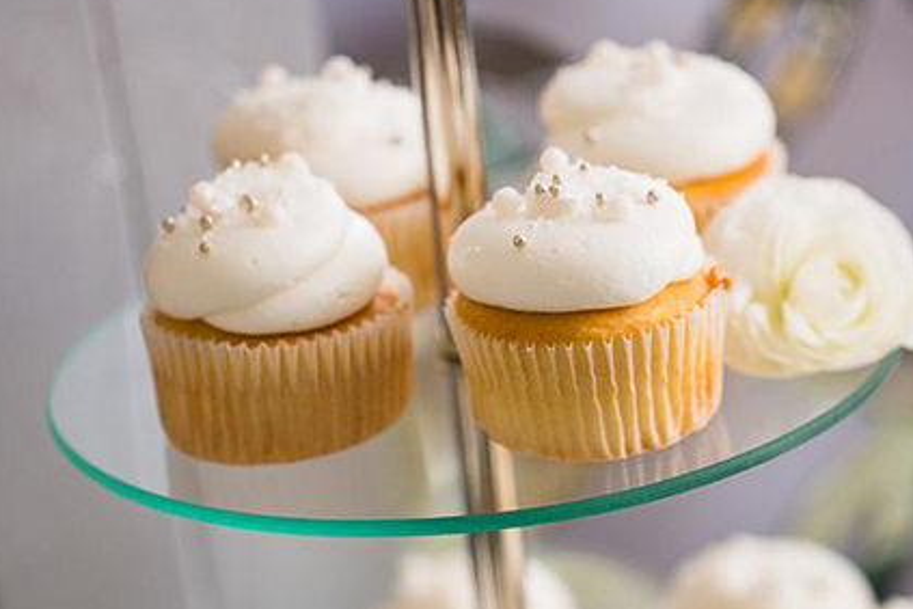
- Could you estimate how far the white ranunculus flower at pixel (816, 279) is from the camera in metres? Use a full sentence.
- The distance from the camera to the white ranunculus flower at pixel (816, 279) is 0.828 meters.
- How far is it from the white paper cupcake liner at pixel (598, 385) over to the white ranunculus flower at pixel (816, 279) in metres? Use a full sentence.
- The distance of the white paper cupcake liner at pixel (598, 385) from the white ranunculus flower at pixel (816, 279) is about 0.074 meters.
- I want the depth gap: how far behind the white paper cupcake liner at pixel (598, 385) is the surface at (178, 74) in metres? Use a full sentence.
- The depth gap between the white paper cupcake liner at pixel (598, 385) and the farther surface at (178, 74) is 0.230 meters.
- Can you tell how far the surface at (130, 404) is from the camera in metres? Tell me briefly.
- The surface at (130, 404) sits 0.864 meters from the camera.
